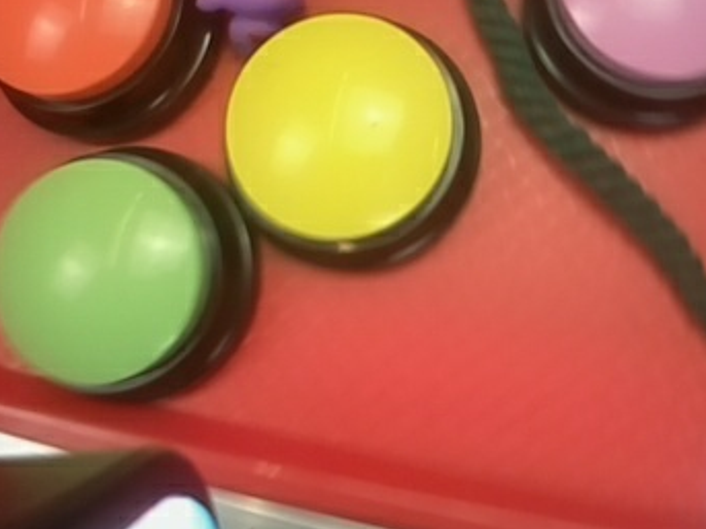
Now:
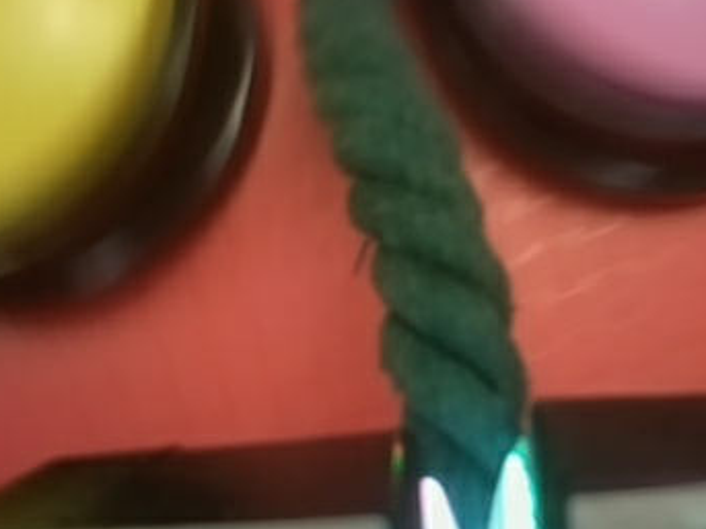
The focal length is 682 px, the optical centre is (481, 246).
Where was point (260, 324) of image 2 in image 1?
[502, 243]
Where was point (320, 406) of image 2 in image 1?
[543, 274]
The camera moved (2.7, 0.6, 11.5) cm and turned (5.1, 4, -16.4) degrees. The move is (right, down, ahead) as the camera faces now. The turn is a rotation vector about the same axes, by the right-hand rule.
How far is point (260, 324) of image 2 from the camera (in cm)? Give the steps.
Same point in image 1: (502, 243)
Lens distortion: small
With the camera's turn undone = (502, 243) rotated by (-5.1, -4, 16.4) degrees = (446, 302)
Disparity in x = 446 - 260 = 186 px
Pixels from centre = 446 - 481 = -35 px
Depth = (focal length * move right - pixels from centre * move ahead) / disparity = (682 * 2.7 - (-35) * 11.5) / 186 = (1841.4 - (-402.5)) / 186 = 2243.9 / 186 = 12.1 cm
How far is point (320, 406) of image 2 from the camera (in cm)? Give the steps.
Same point in image 1: (543, 274)
Lens distortion: small
With the camera's turn undone = (543, 274) rotated by (-5.1, -4, 16.4) degrees = (477, 344)
Disparity in x = 477 - 320 = 157 px
Pixels from centre = 477 - 481 = -4 px
Depth = (focal length * move right - pixels from centre * move ahead) / disparity = (682 * 2.7 - (-4) * 11.5) / 157 = (1841.4 - (-46)) / 157 = 1887.4 / 157 = 12.0 cm
